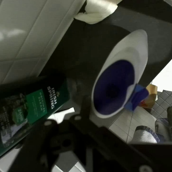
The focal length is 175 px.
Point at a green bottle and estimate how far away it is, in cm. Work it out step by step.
Position in the image: (6, 119)
Edge pixels: (2, 84), (16, 144)
Size in the image = √((16 − 2)² + (144 − 84)²) = 62 px
Real size ≈ 8.5 cm
Distance = focal length × real size ÷ size in the image = 175 × 8.5 ÷ 62 = 24.0 cm
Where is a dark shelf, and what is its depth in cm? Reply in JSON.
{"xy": [162, 40], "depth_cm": 33.0}
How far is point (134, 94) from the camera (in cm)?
15.4
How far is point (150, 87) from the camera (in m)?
1.060
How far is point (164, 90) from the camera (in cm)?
129.6
